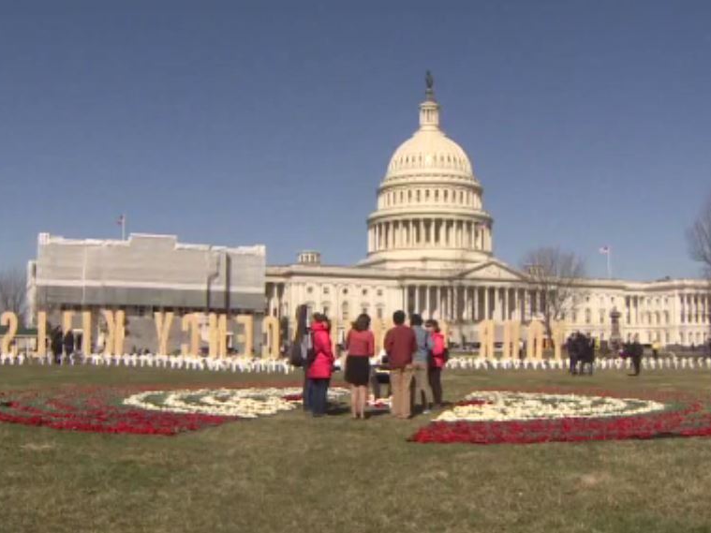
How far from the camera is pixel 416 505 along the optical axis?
10.7m

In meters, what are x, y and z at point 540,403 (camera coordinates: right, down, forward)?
(4.38, 3.25, 23.02)

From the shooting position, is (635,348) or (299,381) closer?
(299,381)

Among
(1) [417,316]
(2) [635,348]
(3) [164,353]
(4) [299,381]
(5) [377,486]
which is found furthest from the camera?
(3) [164,353]

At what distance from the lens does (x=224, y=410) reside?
20.9 metres

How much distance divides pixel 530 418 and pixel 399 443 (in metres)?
4.43

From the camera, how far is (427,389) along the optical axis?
21455 millimetres

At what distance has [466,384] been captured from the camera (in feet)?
107

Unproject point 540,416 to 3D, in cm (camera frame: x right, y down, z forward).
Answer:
(369, 300, 1943)

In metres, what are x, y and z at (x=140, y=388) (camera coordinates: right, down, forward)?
(-6.12, 3.47, 28.05)

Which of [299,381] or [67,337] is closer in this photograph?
[299,381]

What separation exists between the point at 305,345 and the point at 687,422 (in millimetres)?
7992

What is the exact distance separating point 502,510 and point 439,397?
12.2 meters

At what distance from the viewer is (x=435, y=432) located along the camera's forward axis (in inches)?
641

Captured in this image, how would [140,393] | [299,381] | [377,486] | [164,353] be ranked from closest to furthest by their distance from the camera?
[377,486], [140,393], [299,381], [164,353]

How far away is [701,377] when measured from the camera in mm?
39270

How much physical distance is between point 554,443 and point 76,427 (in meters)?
8.18

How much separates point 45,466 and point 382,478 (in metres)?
4.54

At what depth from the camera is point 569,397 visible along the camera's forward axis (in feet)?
82.5

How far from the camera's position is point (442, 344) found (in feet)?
74.6

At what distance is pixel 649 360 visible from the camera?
56.5m

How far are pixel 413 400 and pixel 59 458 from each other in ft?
29.5

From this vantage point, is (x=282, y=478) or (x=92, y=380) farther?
(x=92, y=380)
